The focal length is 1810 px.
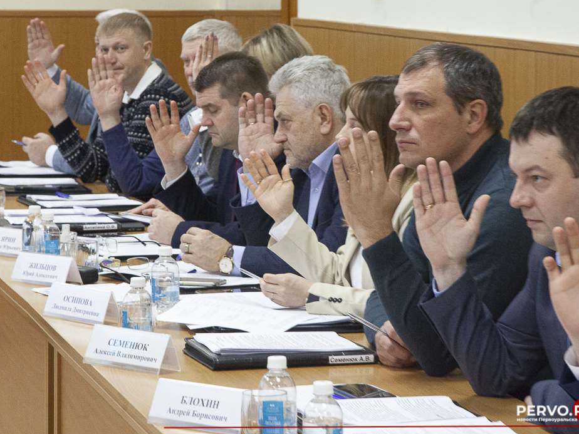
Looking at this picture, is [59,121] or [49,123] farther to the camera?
[49,123]

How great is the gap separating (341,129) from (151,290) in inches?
54.0

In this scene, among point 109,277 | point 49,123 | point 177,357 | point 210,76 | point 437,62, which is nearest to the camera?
point 177,357

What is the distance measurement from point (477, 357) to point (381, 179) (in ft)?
2.08

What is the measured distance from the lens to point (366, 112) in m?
4.60

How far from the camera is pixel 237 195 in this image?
21.2 ft

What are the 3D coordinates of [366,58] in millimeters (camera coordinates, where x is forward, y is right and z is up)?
(8551, 366, 750)

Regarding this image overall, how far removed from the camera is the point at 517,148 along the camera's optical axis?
3.13 meters

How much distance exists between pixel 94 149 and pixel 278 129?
278 centimetres

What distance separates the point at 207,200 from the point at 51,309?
3.01m

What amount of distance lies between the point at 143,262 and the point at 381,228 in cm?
162

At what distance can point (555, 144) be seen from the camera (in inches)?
119

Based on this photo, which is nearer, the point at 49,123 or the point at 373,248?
the point at 373,248

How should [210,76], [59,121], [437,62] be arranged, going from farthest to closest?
[59,121] > [210,76] > [437,62]

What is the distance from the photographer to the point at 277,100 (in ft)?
18.8

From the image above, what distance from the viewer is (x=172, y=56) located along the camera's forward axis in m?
13.5

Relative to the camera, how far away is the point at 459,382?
334cm

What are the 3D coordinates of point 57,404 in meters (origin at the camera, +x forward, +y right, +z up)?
(4.03, -0.52, -0.42)

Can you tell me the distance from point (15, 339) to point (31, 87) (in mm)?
4203

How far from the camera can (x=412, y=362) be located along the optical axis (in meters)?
3.44

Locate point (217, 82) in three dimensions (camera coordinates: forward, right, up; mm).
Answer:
(6544, -260, 488)

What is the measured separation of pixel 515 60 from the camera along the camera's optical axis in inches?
255

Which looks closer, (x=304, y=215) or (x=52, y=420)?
(x=52, y=420)
